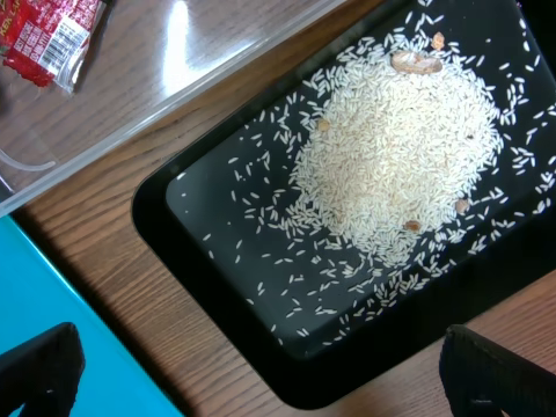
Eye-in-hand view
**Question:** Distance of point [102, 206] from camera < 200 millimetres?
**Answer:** no

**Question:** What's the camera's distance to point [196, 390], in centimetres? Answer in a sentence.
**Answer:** Along the camera's viewing axis, point [196, 390] is 29.0 centimetres out.

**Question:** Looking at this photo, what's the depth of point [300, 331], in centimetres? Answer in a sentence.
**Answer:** Along the camera's viewing axis, point [300, 331] is 27.7 centimetres out.

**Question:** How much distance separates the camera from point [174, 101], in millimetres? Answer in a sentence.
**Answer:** Seen from the camera, point [174, 101] lies at a depth of 234 millimetres.

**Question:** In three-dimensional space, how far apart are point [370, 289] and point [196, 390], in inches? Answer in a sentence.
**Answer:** Taking depth into account, point [370, 289] and point [196, 390] are 6.1 inches apart.

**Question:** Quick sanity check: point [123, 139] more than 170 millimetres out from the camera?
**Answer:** yes

